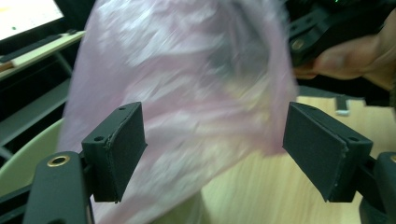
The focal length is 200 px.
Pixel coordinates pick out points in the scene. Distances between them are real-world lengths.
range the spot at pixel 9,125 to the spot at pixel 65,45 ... 0.74 m.
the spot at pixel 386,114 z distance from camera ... 0.39 m.
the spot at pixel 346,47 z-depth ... 0.14 m.
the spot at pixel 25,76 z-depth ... 1.64 m.
